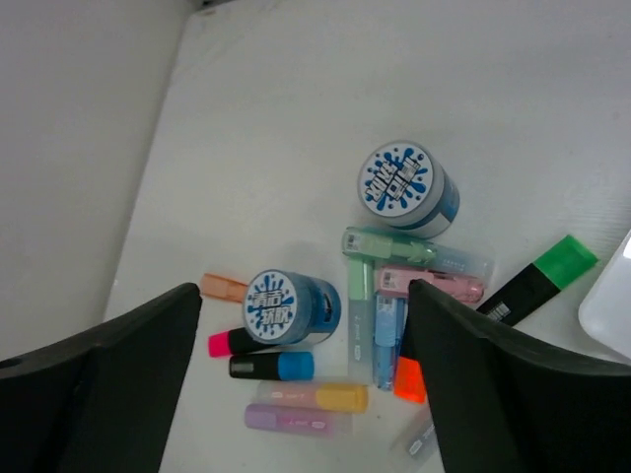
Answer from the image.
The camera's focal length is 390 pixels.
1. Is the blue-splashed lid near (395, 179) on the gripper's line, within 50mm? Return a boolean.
False
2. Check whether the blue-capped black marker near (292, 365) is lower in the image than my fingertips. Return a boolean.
True.
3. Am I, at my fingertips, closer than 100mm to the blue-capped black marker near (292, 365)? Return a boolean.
False
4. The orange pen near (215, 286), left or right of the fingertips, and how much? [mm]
Maybe 114mm to the left.
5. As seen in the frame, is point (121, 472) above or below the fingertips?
In the frame, point (121, 472) is below the fingertips.
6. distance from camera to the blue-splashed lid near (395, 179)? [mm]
296mm from the camera.
